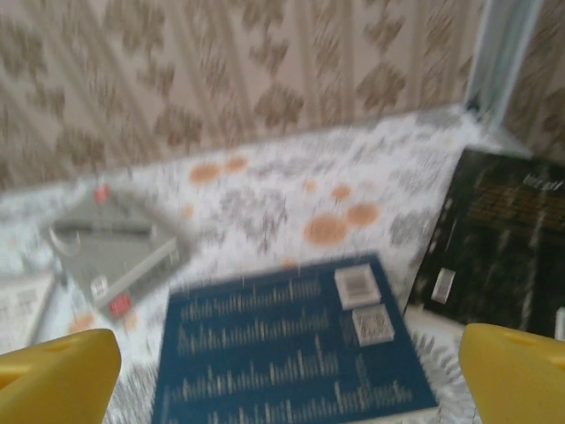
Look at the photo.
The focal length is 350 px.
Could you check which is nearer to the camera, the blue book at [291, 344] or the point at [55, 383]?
the point at [55, 383]

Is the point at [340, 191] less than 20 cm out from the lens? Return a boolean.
false

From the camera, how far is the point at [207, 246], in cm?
34.2 cm

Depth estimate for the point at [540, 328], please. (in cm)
22.8 cm

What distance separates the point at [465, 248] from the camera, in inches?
11.0 in

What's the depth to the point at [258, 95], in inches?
17.7 in

